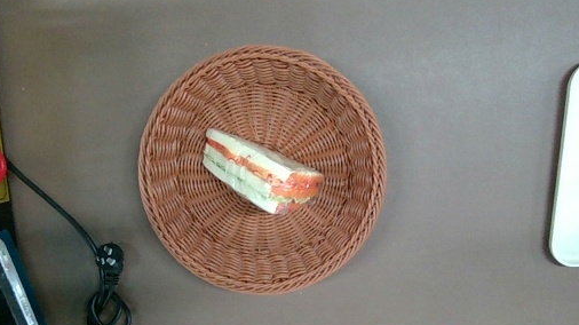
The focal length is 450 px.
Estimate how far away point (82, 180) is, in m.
0.584
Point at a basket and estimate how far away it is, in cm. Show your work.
Pixel: (263, 247)
Edges: (139, 169), (386, 169)
Size in pixels = 386 - 139 = 247 px
Real size: about 29.1 cm
Depth = focal length * real size / size in pixels = 450 * 29.1 / 247 = 53.0 cm
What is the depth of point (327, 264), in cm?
54.5
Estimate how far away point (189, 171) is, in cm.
56.7
